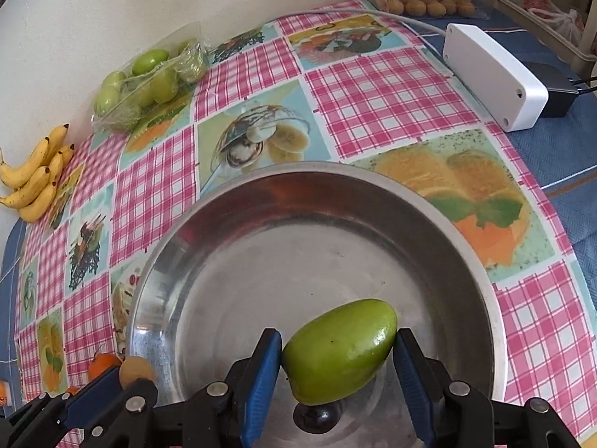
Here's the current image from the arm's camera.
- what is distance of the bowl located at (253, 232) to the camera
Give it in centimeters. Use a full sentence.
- The distance from the camera to the bowl located at (253, 232) is 19.0 cm.
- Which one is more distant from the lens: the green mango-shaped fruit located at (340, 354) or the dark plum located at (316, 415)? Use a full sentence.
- Ranking the green mango-shaped fruit located at (340, 354) and the dark plum located at (316, 415) by depth, the farther comes out as the dark plum.
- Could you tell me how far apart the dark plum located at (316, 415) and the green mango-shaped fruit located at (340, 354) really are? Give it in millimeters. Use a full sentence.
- The actual distance between the dark plum located at (316, 415) and the green mango-shaped fruit located at (340, 354) is close to 52 mm.
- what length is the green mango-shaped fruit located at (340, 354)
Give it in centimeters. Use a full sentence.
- The span of the green mango-shaped fruit located at (340, 354) along its longest direction is 5.4 cm.
